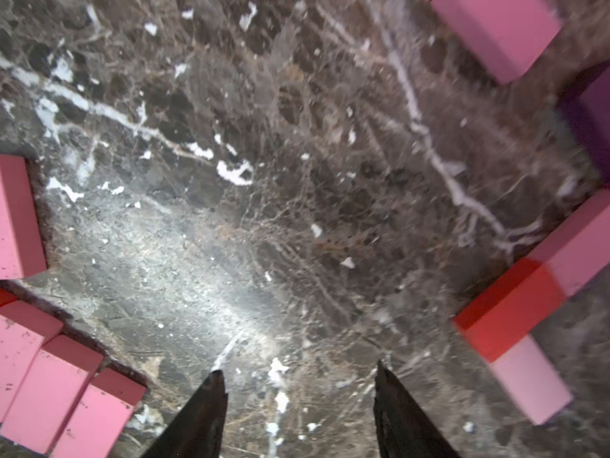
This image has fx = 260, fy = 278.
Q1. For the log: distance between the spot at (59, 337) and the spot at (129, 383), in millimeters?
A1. 48

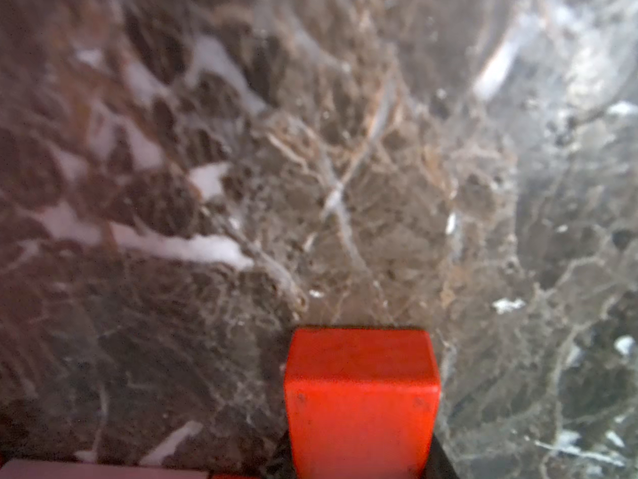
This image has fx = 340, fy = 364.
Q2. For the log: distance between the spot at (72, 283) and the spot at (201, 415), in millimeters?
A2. 45

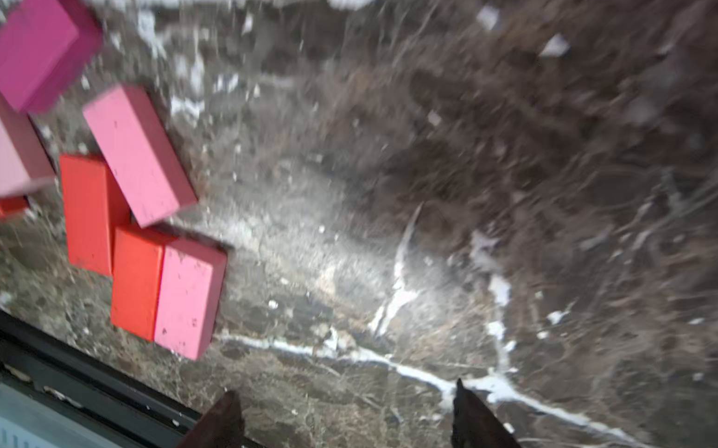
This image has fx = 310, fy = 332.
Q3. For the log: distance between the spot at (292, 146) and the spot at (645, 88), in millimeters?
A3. 148

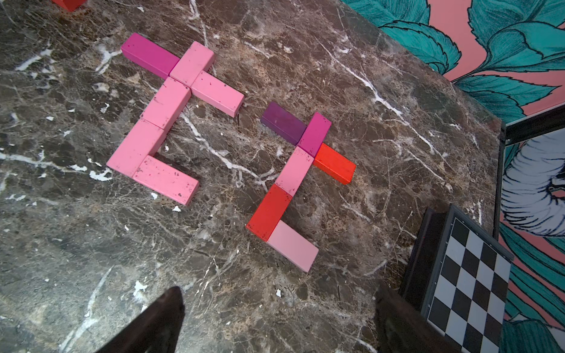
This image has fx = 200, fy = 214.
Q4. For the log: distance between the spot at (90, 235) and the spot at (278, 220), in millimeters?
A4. 196

